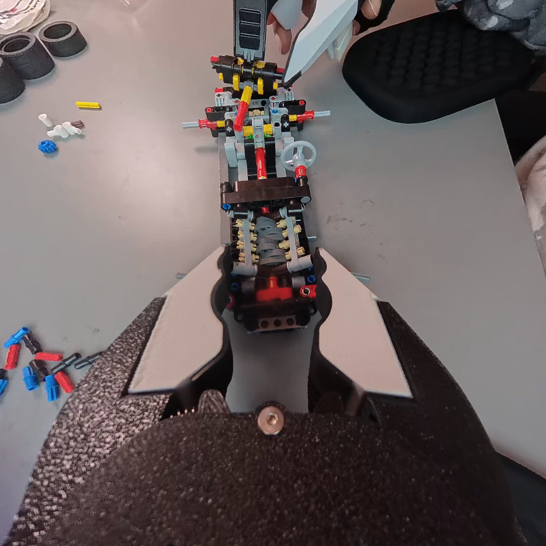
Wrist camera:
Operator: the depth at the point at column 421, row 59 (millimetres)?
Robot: around 229 millimetres
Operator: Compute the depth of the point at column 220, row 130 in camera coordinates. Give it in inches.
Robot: around 8.3 inches
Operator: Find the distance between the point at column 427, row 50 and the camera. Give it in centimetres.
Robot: around 23.6 centimetres
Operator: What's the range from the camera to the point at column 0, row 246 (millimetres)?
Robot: around 183 millimetres
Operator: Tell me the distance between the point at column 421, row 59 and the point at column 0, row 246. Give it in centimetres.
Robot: around 41.6 centimetres
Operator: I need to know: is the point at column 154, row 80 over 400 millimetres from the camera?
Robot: no
